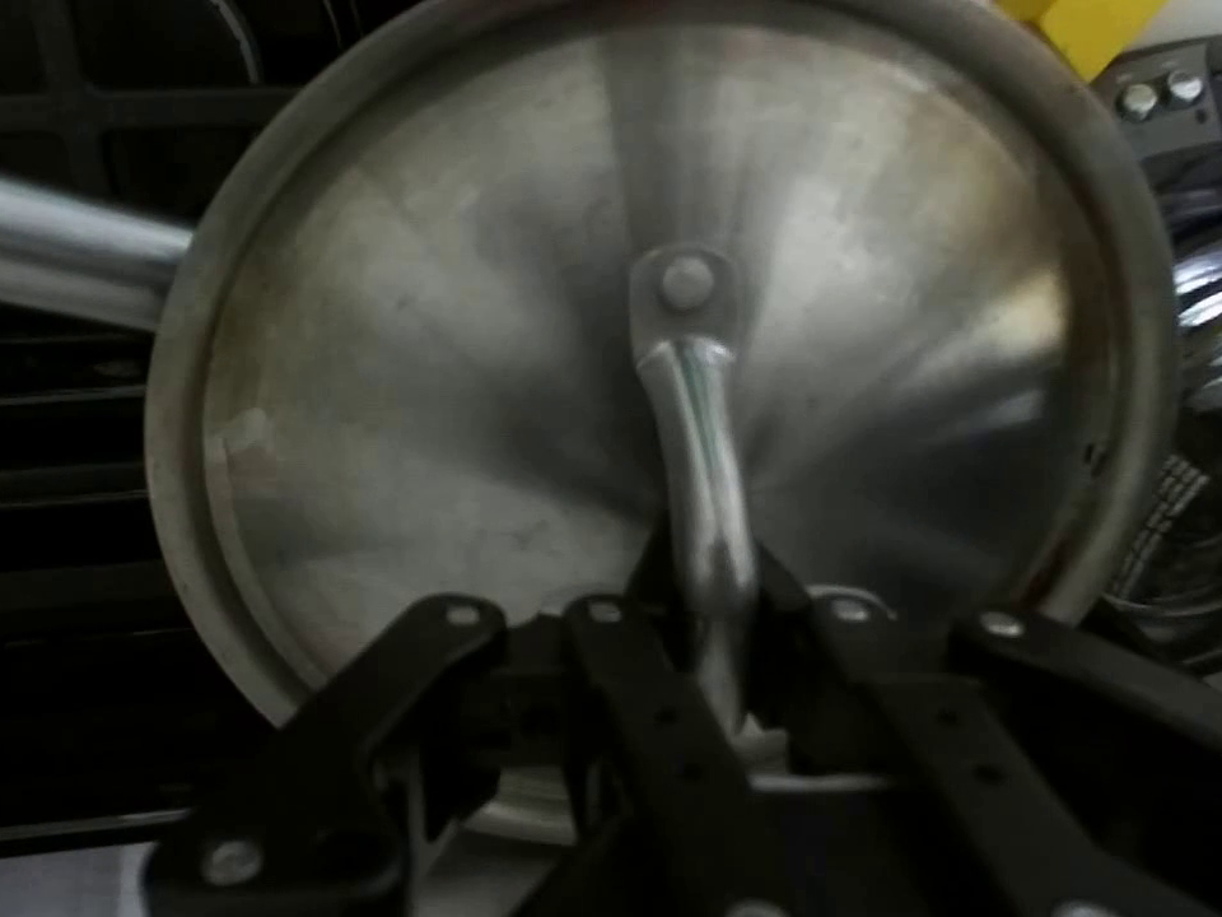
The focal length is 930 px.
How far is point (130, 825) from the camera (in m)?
0.243
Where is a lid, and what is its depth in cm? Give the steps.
Location: (404, 454)
Edge pixels: (150, 385), (1167, 258)
Apparent span = sqrt((1167 - 150)^2 + (385 - 258)^2) = 1025 px
True span: about 17.5 cm
Distance from the camera = focal length * true span / apparent span = 930 * 17.5 / 1025 = 15.9 cm
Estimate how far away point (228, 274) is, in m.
0.156
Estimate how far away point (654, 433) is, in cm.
16.2
